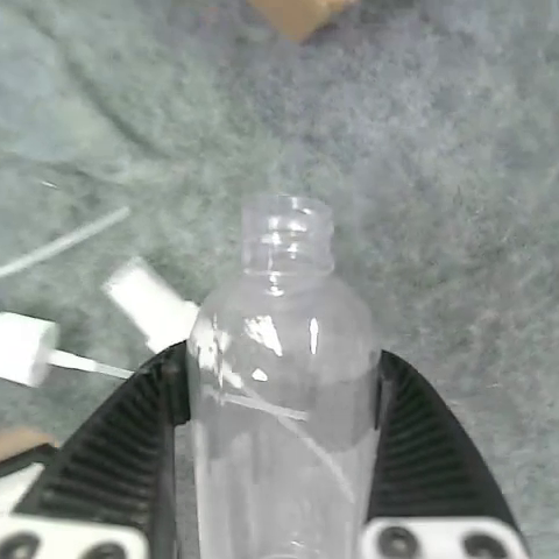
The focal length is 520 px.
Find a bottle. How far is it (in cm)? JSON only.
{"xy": [284, 349], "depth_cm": 11.8}
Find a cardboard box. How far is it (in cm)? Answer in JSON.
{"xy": [297, 18], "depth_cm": 18.0}
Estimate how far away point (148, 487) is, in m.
0.09
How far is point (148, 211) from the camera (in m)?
0.19
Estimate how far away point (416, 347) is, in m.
0.22
